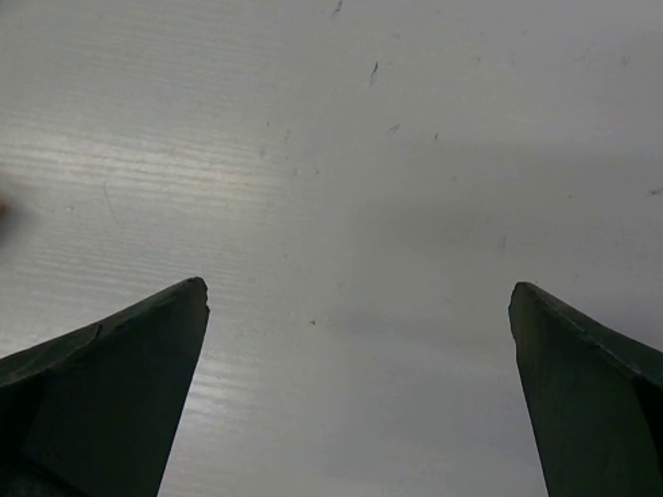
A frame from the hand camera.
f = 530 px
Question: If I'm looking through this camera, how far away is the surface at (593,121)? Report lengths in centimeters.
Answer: ~23.7 cm.

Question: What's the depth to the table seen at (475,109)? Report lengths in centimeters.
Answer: ~24.3 cm.

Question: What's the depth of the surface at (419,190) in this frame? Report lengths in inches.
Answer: ~9.6 in.

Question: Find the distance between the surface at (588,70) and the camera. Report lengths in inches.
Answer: ~9.4 in.

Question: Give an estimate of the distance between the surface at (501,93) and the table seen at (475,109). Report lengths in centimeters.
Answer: ~1.5 cm.

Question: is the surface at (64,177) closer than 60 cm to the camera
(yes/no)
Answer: Yes.

